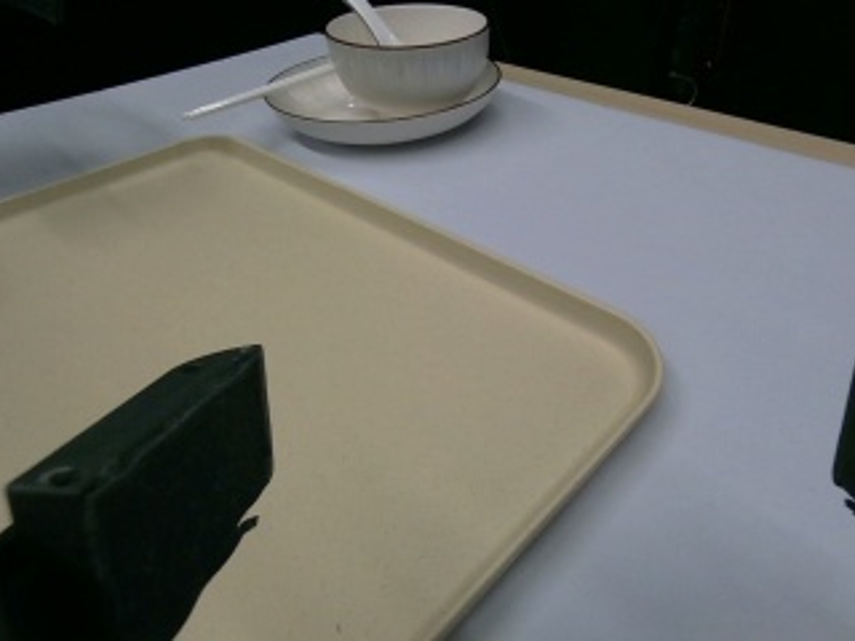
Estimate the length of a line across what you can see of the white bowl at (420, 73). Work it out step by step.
Real size ≈ 10.6 cm
Edges: (329, 57), (487, 57)
Size in the image = 487 - 329 = 158 px
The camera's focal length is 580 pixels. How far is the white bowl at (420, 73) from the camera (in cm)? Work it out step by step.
Distance from the camera = focal length * real size / size in the image = 580 * 10.6 / 158 = 38.9 cm
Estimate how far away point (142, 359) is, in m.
0.253
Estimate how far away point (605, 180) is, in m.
0.367
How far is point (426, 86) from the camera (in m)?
0.391
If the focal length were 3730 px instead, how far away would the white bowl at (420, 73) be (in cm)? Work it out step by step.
Distance from the camera = focal length * real size / size in the image = 3730 * 10.6 / 158 = 250.2 cm
